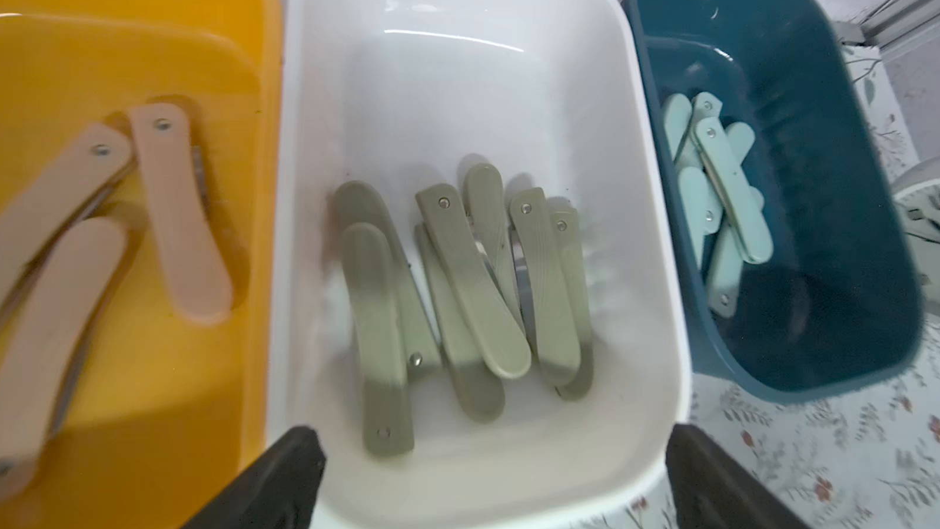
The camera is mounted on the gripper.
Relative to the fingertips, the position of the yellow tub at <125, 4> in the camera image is higher.
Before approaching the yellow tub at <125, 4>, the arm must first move 17.3 cm left and 9.1 cm up.
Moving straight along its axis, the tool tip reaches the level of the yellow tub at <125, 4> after 14.2 cm.
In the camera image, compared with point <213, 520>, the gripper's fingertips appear higher.
